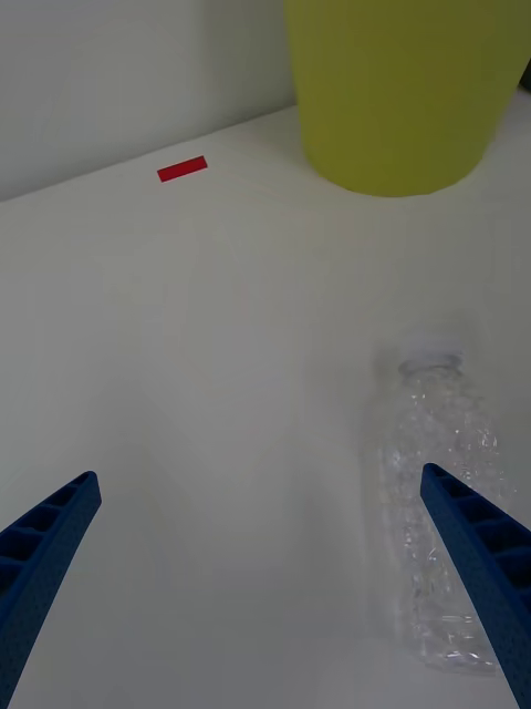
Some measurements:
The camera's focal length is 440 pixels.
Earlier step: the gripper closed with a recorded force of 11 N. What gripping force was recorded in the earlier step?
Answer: 11 N
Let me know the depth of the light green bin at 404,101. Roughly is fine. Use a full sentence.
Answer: The camera's distance to the light green bin at 404,101 comes out to 28cm.
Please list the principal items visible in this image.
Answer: Clear plastic bottle, yellow-green container, red strip, blue gripper fingers
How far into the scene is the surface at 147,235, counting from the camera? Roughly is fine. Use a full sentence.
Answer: The z-distance from the camera to the surface at 147,235 is 37cm.
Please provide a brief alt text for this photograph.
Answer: Robot gripper above a white surface
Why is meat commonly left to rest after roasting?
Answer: Resting allows the juices to redistribute, so that less liquid is lost when the meat is carved.
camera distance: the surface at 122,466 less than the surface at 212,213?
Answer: Yes.
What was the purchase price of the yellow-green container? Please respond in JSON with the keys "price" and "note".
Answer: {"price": null, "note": "The price cannot be determined from the photo."}
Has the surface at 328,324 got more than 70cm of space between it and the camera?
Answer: No.
